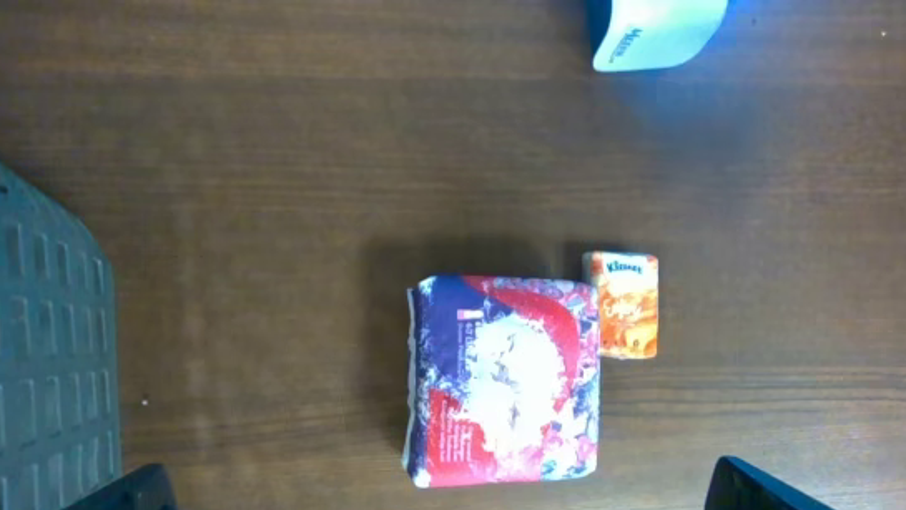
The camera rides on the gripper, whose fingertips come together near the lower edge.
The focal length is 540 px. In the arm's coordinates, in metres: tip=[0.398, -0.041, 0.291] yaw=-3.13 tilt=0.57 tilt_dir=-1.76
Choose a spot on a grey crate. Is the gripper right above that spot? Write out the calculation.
Grey crate: pixel (14, 293)
Where the gripper would land: (391, 389)
Gap right in the image ≈ -0.175 m
Gap up in the image ≈ 0.050 m
Image right, in the arm's axes = (cos(yaw), sin(yaw)) = (cos(-3.13), sin(-3.13)) = (-1.000, -0.012)
Image up, in the arm's axes = (-sin(yaw), cos(yaw)) = (0.012, -1.000)
Move = gap right × image right + gap up × image up = -0.175 × (-1.000, -0.012) + 0.050 × (0.012, -1.000) = (0.176, -0.048) m
New position = tip + move = (0.398, -0.041) + (0.176, -0.048) = (0.574, -0.089) m
Distance to move = √(0.176² + (-0.048)²) = 0.182 m
Lined up (within 0.02 m)? 0.182 ≥ 0.02, so no
